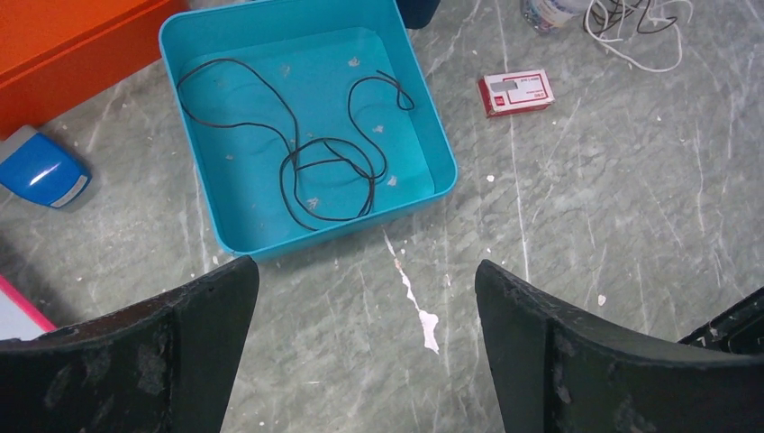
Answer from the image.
(1) To centre the orange tray at pixel (77, 42) in a zoomed-in view, which direction should the image itself be dragged, left or right?
Solution: right
(2) Which word, left or right, makes 'the blue eraser is not to the ___ of the gripper' true from the camera's view?
Solution: right
